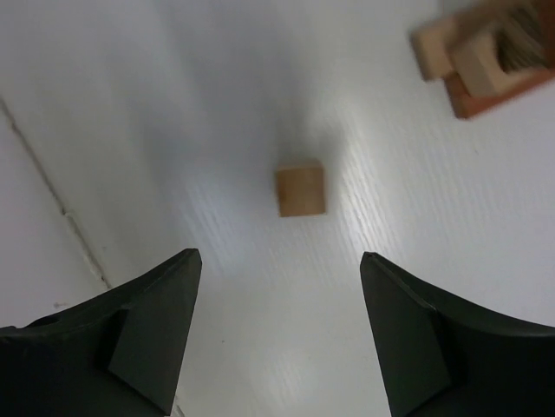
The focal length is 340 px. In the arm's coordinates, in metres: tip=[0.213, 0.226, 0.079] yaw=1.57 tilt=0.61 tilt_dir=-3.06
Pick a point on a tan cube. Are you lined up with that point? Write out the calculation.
Tan cube: at (299, 182)
Spot straight below the gripper: (283, 221)
Gap right in the image ≈ 0.009 m
Gap up in the image ≈ 0.024 m
Image right, in the arm's axes = (cos(yaw), sin(yaw)) = (cos(1.57), sin(1.57)) = (0.001, 1.000)
Image up, in the arm's axes = (-sin(yaw), cos(yaw)) = (-1.000, 0.001)
Move = gap right × image right + gap up × image up = 0.009 × (0.001, 1.000) + 0.024 × (-1.000, 0.001) = (-0.024, 0.009) m
Target = tip + move = (0.213, 0.226) + (-0.024, 0.009) = (0.189, 0.235) m
Length of the move = √((-0.024)² + 0.009²) = 0.026 m
Lined up (within 0.02 m)? 0.026 ≥ 0.02, so no
